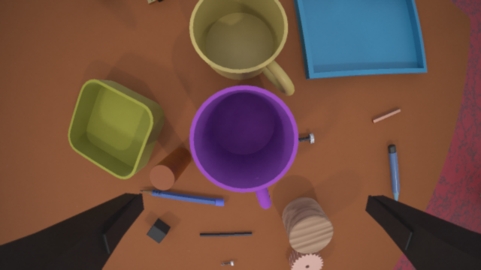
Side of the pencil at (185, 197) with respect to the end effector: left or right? My answer: left.
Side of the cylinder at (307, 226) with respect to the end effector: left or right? My answer: right.
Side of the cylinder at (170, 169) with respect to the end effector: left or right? My answer: left.
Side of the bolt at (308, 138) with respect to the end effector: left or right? My answer: right.
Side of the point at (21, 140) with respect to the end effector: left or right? My answer: left.
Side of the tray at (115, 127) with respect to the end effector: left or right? My answer: left.
